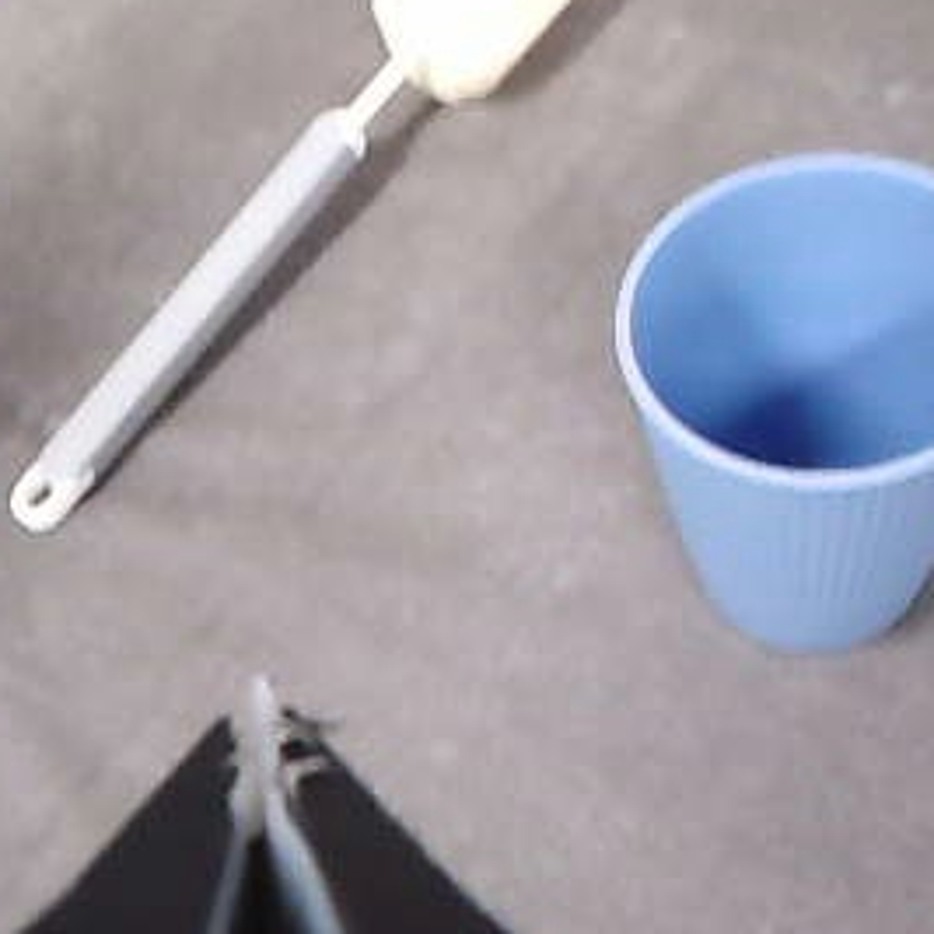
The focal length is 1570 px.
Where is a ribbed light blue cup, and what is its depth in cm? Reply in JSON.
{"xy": [830, 316], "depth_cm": 37.8}
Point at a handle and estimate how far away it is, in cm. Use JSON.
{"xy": [145, 372], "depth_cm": 48.7}
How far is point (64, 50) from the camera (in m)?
0.591
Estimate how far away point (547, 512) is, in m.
0.441
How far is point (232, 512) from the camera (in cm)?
46.7
